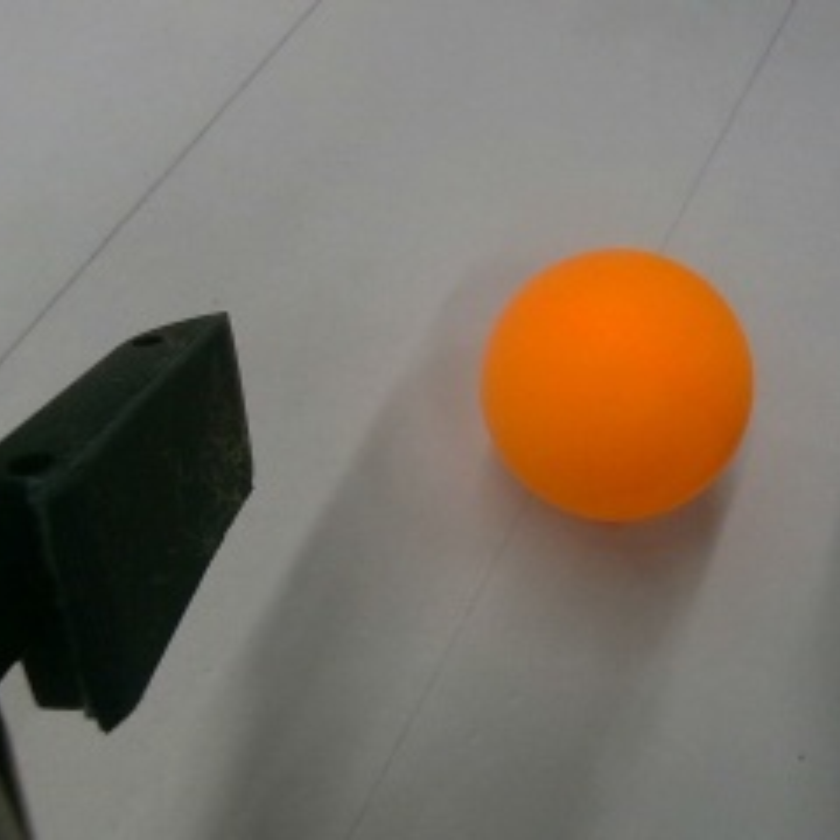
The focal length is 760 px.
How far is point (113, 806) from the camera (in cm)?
10.7
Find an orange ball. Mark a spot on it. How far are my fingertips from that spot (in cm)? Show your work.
Where the fingertips would meet: at (550, 387), depth: about 10.8 cm
Orange ball: at (617, 376), depth: about 9.9 cm
Forward = object depth - fingertip depth = 9.9 - 10.8 = -0.9 cm
Right of the fingertips: about 0.8 cm
Down from the fingertips: about -0.1 cm
Total distance = sqrt(forward^2 + right^2 + down^2) = sqrt((-0.9)^2 + 0.8^2 + (-0.1)^2) = 1.2 cm
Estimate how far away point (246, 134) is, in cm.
15.2
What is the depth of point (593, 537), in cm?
12.8
